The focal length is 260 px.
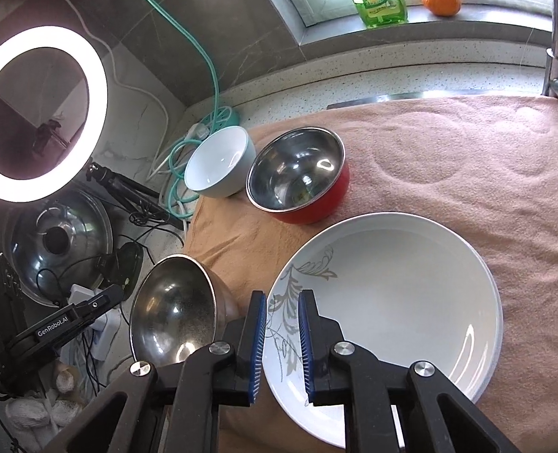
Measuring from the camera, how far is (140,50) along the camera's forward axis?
0.45 m

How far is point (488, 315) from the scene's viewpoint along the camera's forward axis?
126 mm

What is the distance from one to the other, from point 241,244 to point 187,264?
0.260 ft

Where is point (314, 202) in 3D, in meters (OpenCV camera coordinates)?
(0.031, -0.021, 0.226)

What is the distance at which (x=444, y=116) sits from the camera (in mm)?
260

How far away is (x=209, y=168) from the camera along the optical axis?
1.210 feet

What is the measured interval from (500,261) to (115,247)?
0.72 meters

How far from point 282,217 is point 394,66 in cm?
39.1

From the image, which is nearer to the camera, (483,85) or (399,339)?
(399,339)

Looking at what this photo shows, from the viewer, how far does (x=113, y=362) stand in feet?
1.31

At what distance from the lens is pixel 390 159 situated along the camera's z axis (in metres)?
0.27

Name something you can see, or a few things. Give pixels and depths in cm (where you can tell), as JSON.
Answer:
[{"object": "orange", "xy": [440, 0]}, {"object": "ring light", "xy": [33, 115]}, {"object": "peach towel", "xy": [491, 174], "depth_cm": 19.9}, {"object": "top plate", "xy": [398, 300], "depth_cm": 19.6}, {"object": "red steel-lined bowl", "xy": [301, 178], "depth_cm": 29.3}, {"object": "pale white bowl", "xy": [217, 168], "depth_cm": 36.9}]

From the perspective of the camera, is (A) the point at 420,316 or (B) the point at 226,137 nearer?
(A) the point at 420,316

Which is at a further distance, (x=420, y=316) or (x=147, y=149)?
(x=147, y=149)

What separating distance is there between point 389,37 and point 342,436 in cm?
55.3

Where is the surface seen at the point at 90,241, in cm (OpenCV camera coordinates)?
(-45.8, 3.3, 51.4)

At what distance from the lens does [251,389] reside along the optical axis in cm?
6.4

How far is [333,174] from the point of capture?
273 millimetres
